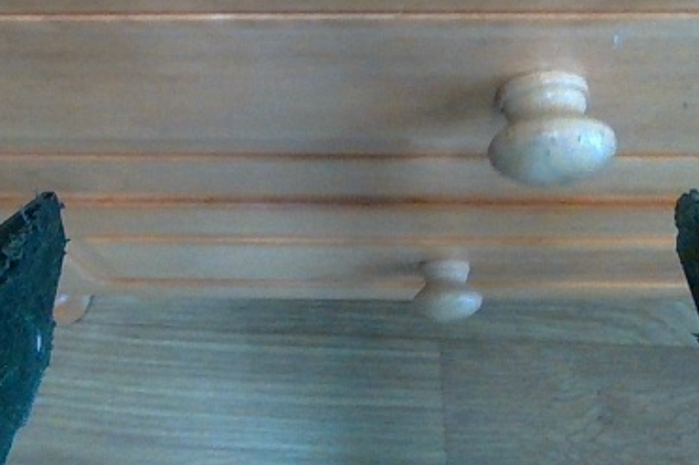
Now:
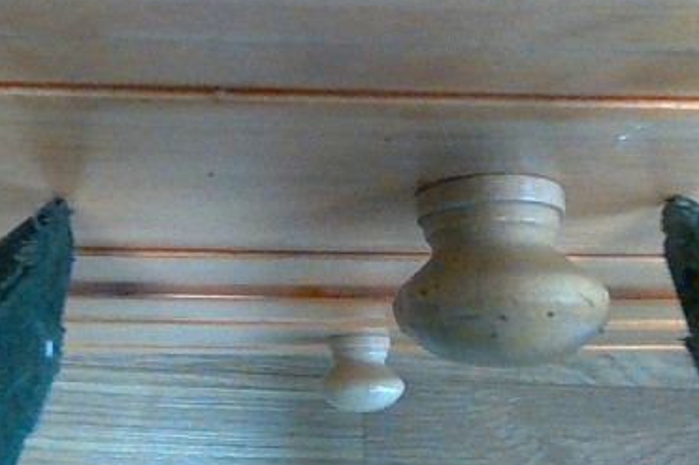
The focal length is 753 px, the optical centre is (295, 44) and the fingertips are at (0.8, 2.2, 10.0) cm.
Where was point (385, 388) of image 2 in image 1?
[467, 298]
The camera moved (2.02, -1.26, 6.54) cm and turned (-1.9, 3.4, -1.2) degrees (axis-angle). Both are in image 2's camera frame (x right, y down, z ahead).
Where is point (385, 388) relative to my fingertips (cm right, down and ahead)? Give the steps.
In image 1: (467, 298)
Lens distortion: small
Corrected for the turn = (467, 298) rotated by (1.9, -3.4, 1.2) degrees = (414, 271)
Shift in y = 271 - 388 = -117 px
Pixels from centre = 271 - 44 = 227 px
Depth = (focal length * move down - pixels from centre * move ahead) / shift = (753 * (-1.26) - 227 * 6.54) / (-117) = (-948.78 - 1484.58) / (-117) = -2433.36 / (-117) = 20.8 cm
Right of the camera = (x - centre x) * depth / focal length = (385 - 295) * 20.8 / 753 = 2.5 cm
Down from the camera = (y - centre y) * depth / focal length = (388 - 44) * 20.8 / 753 = 9.5 cm
Offset = (right, down, depth) - fingertips = (2.5, 9.5, 20.8) - (0.8, 2.2, 10.0) = (1.7, 7.3, 10.8) cm
Would closing now pinch that exact spot? no
